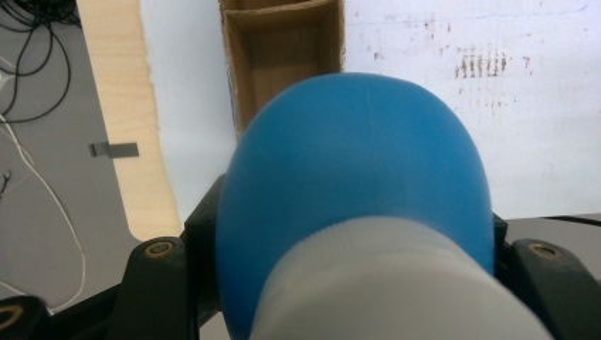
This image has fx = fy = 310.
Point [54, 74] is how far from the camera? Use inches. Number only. 40.7
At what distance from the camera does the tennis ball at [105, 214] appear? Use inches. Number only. Not visible
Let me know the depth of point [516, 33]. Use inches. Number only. 16.0
